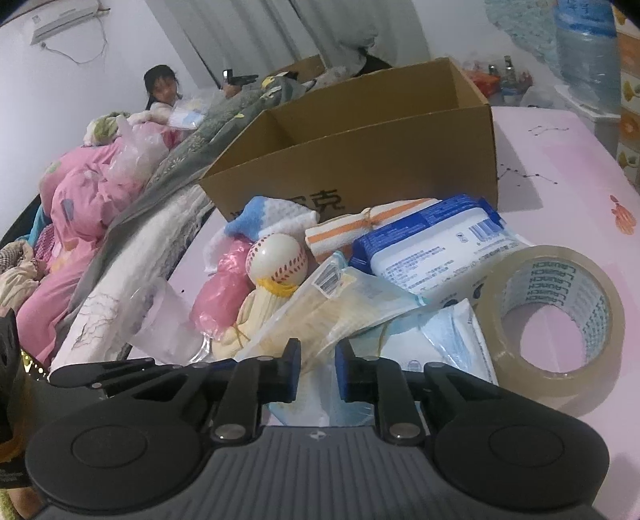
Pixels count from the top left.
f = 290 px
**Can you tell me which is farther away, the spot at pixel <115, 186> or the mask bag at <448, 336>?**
spot at pixel <115, 186>

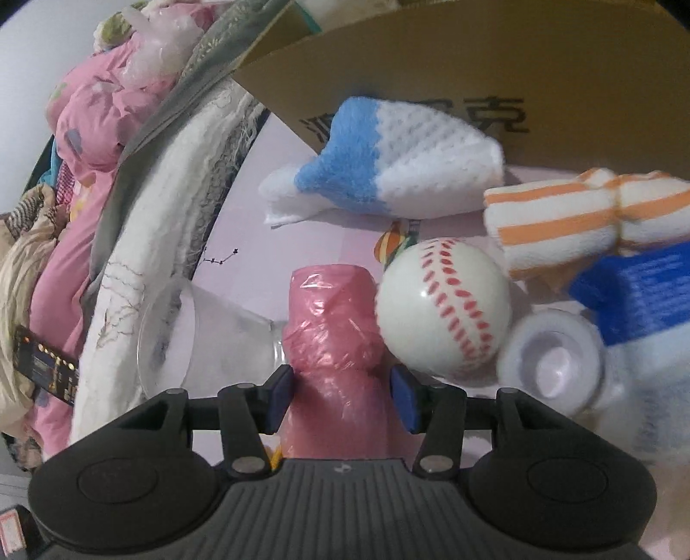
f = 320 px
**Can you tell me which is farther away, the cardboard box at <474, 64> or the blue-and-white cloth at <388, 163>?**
blue-and-white cloth

